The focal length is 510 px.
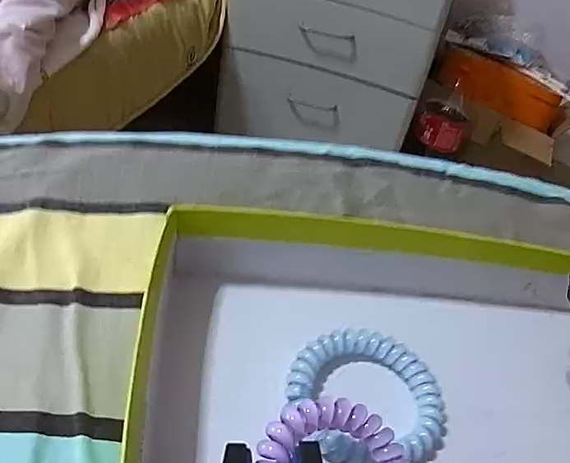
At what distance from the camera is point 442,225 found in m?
0.247

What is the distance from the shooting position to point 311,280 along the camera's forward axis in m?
0.195

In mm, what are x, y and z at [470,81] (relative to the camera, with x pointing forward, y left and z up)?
(1040, -405, 347)

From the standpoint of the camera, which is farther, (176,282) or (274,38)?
(274,38)

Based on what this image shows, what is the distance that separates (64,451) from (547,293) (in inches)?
8.17

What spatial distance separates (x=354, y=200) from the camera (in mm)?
245

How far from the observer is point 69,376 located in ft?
0.495

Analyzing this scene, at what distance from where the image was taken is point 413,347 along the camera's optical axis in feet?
0.600

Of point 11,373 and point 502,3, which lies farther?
point 502,3

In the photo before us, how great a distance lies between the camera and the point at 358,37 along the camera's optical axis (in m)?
0.855

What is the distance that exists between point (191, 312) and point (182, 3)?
770 millimetres

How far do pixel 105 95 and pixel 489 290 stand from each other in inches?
24.77

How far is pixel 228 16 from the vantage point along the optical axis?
89.1 centimetres

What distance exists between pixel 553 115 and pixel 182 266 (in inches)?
43.90

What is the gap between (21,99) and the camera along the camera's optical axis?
48.0cm

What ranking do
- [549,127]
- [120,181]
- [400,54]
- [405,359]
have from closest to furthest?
[405,359] < [120,181] < [400,54] < [549,127]

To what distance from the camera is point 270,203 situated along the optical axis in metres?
0.233

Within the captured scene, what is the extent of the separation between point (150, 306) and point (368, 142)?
2.935 feet

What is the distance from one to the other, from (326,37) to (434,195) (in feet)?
2.286

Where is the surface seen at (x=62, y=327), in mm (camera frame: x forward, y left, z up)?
(164, 79, -32)

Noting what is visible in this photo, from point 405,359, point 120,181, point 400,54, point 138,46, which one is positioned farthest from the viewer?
point 400,54

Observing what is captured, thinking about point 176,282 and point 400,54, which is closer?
point 176,282

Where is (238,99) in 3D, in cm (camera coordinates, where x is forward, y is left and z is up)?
(100.6, 9.3, 27.2)
